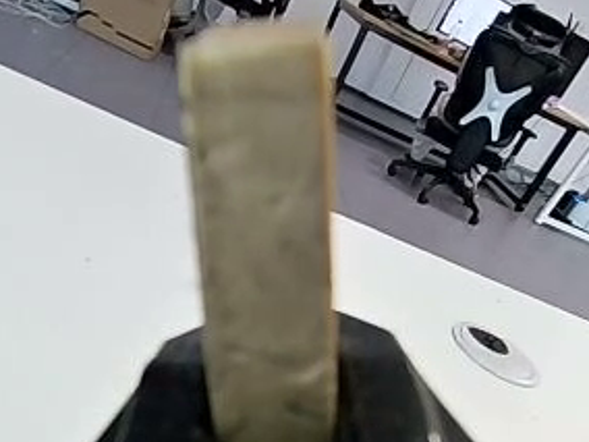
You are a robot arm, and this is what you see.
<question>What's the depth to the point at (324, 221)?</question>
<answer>6.2 centimeters.</answer>
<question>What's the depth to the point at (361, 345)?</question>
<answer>7.4 centimeters.</answer>
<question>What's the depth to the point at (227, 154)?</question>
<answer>6.1 centimeters.</answer>
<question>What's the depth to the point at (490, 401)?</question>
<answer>39.3 centimeters.</answer>
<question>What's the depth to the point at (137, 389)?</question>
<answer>6.7 centimeters.</answer>
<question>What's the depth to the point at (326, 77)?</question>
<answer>6.2 centimeters.</answer>
